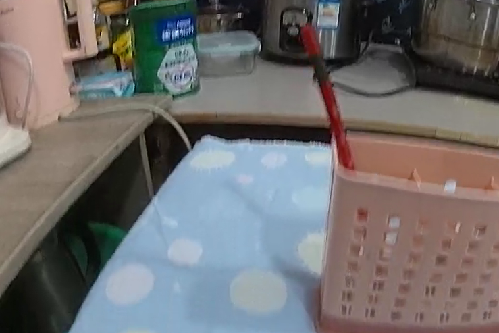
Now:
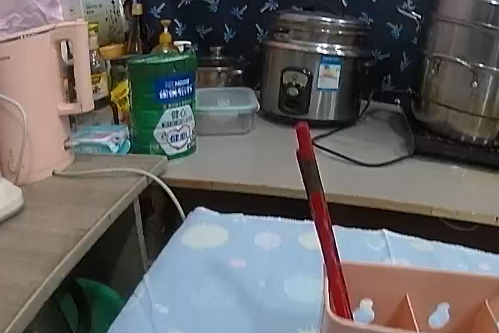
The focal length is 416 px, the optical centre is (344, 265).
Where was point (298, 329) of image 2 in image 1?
[307, 233]
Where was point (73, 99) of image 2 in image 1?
[77, 46]
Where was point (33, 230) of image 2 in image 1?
[41, 165]
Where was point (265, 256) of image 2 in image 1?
[272, 172]
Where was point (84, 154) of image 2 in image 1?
[89, 100]
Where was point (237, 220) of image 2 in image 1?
[242, 146]
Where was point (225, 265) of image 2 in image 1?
[233, 182]
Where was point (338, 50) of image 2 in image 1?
out of view
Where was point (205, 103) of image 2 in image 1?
[207, 46]
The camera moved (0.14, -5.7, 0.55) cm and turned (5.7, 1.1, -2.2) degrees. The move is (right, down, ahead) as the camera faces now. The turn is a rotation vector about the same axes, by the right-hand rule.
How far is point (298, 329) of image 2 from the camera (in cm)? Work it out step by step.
Same point in image 1: (307, 233)
Lens distortion: small
With the camera's turn undone = (307, 233) rotated by (-5.7, -1.1, 2.2) degrees = (300, 273)
Parallax in y = 273 - 329 = -56 px
Pixels from centre = 273 - 265 = 8 px
Depth = (focal length × move down - pixels from centre × move ahead) / parallax = (416 × (-5.7) - 8 × 0.55) / (-56) = (-2371.2 - 4.4) / (-56) = -2375.6 / (-56) = 42.4 cm
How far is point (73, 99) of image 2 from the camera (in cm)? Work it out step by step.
Same point in image 1: (77, 46)
Lens distortion: too large to triangulate
Depth ≈ 52.6 cm
